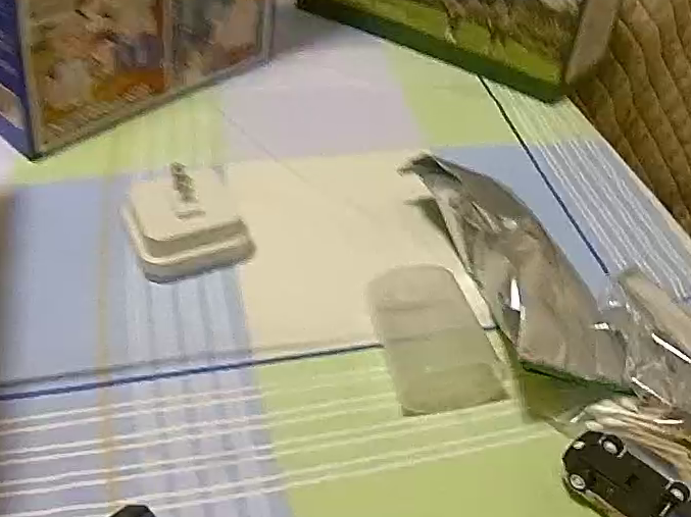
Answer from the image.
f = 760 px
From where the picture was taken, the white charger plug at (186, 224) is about 398 mm away.
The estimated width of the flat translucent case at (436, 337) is 55 mm.
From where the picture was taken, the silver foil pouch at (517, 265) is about 375 mm away.
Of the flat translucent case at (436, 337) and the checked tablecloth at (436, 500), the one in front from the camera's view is the checked tablecloth.
